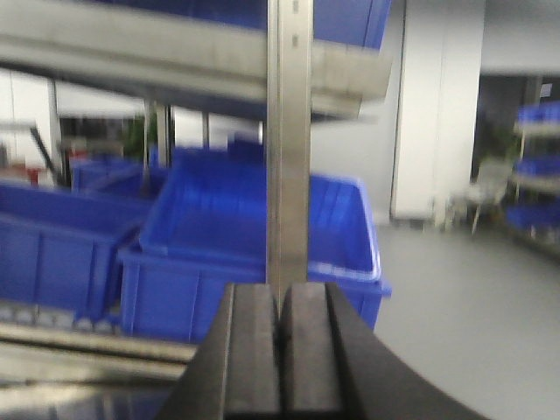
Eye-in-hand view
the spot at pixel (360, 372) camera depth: 7.6 centimetres
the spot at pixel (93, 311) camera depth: 82.3 centimetres
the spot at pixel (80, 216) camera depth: 106.8 centimetres
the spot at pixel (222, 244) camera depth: 88.6 centimetres
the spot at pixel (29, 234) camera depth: 80.7 centimetres
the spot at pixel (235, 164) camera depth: 106.6 centimetres
